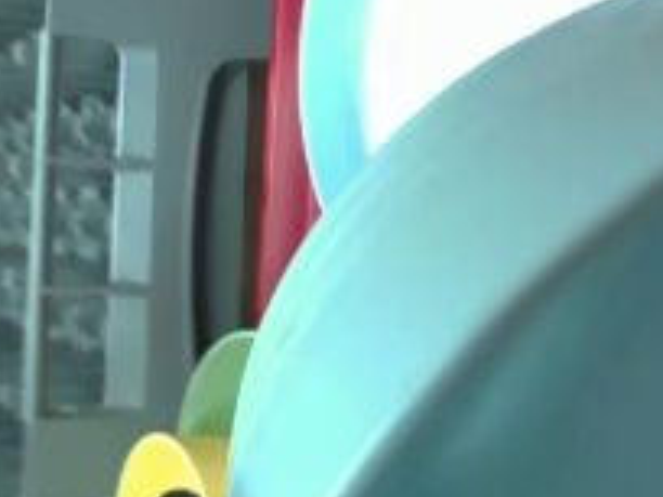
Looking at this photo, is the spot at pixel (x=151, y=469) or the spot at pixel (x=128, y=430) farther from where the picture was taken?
the spot at pixel (x=128, y=430)
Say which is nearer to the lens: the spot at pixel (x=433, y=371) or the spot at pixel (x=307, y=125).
the spot at pixel (x=433, y=371)
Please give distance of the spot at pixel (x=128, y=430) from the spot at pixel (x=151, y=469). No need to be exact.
~90mm
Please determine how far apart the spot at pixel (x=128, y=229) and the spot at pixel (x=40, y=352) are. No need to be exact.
~61mm
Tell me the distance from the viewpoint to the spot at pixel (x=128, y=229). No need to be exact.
~431mm
